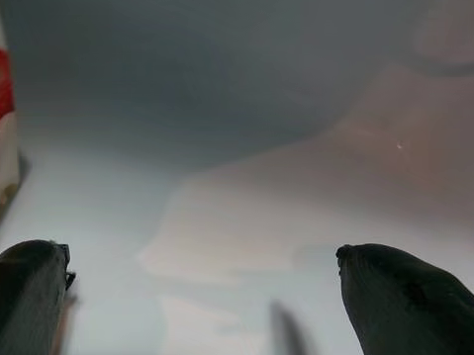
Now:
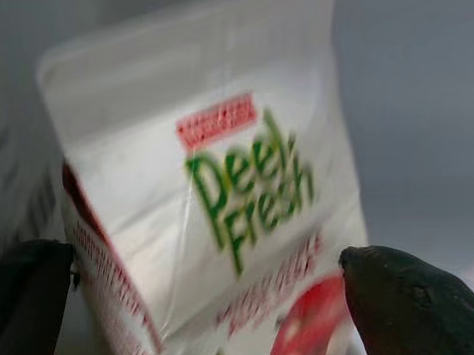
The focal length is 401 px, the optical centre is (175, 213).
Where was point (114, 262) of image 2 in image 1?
out of view
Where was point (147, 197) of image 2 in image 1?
out of view
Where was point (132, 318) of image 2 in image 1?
out of view
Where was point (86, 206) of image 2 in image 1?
out of view
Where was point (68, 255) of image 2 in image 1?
on the gripper
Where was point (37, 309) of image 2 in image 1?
on the gripper
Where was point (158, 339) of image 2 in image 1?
out of view
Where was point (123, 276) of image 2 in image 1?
out of view
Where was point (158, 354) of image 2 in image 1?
out of view
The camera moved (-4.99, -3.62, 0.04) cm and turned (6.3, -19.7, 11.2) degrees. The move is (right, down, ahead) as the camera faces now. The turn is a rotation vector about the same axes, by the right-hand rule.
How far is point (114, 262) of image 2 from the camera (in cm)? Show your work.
Match in image 1: out of view, so can't triangulate
Depth ≈ 7.4 cm
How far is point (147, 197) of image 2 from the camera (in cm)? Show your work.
Match in image 1: out of view, so can't triangulate
Depth ≈ 7.4 cm
